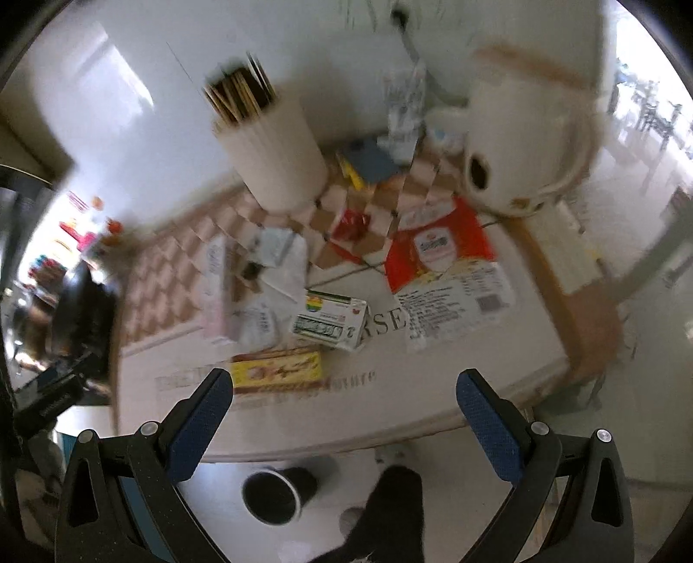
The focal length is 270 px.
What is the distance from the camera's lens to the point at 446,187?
425 millimetres

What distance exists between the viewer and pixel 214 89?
236mm

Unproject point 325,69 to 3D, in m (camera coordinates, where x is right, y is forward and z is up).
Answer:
(-0.030, 0.361, 0.411)

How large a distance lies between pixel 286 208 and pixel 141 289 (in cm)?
48.6

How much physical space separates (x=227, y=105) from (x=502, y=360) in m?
0.48

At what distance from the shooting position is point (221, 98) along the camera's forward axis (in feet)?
0.81

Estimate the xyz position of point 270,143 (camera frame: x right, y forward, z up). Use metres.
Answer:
(-0.104, 0.337, 0.218)

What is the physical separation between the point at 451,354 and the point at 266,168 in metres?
0.37

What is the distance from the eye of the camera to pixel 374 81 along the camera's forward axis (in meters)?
0.40

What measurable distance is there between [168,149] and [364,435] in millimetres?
636

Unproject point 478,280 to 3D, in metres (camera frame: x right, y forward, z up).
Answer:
(0.189, 0.329, 0.015)

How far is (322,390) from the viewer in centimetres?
34.3

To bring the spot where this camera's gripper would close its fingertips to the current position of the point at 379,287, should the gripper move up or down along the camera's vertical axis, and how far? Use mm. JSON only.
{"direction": "up", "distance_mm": 43}

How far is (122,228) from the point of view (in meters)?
0.53

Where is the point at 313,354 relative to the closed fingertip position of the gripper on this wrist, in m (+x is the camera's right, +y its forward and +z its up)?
(-0.040, 0.231, -0.052)

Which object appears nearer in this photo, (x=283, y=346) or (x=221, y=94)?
(x=221, y=94)

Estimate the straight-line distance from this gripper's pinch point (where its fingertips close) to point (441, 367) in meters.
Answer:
0.22

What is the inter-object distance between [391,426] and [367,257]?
25.2 cm

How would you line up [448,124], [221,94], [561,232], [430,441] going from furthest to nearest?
[430,441], [448,124], [561,232], [221,94]

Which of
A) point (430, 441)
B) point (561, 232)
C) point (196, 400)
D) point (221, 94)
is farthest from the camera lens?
point (430, 441)

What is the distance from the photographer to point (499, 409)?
75mm

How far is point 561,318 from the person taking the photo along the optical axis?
27.6cm

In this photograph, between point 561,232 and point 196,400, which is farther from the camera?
point 561,232

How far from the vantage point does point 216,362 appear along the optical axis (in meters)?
0.41

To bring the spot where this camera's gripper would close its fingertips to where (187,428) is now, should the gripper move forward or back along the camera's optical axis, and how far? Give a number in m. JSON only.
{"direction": "back", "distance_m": 0.059}

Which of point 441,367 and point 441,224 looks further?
point 441,224

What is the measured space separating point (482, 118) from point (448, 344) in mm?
302
